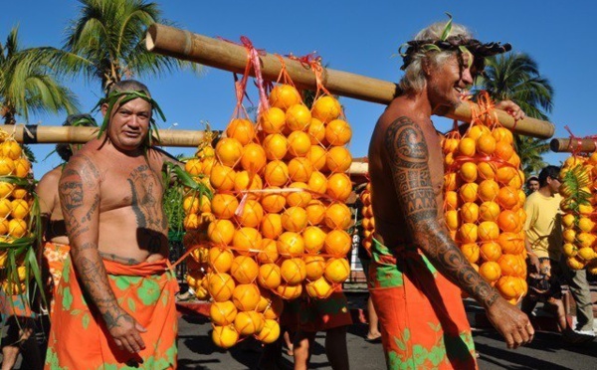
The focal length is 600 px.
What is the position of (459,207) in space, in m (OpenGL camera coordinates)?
(0.99, -0.14, -3.65)

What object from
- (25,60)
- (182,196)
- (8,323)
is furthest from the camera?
(25,60)

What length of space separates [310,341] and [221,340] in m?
1.64

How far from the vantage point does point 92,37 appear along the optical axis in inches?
552

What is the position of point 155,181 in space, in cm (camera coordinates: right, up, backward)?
(-79, 2, -330)

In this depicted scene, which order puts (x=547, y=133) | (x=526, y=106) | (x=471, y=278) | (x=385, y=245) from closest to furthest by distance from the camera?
(x=471, y=278) < (x=385, y=245) < (x=547, y=133) < (x=526, y=106)

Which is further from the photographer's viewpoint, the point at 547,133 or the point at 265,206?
the point at 547,133

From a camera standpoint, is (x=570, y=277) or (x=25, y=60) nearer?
(x=570, y=277)

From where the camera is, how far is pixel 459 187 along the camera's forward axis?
3.67 meters

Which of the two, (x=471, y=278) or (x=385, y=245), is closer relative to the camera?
(x=471, y=278)

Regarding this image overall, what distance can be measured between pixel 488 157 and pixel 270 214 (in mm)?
1473

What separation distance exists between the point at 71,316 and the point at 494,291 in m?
2.01

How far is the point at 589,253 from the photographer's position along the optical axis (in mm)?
5914

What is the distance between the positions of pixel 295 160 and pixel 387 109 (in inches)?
20.4

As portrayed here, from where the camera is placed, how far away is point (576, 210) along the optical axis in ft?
19.3

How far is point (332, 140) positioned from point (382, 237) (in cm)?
55

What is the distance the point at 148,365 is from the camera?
3021 mm

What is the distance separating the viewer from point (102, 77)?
14328mm

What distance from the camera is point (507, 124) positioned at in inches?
153

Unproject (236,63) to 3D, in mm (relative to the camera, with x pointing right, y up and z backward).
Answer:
(-295, 579, -2826)

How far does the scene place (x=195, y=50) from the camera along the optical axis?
2.63 meters

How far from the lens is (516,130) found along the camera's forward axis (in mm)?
4094

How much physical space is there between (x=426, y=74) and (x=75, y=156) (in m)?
1.83
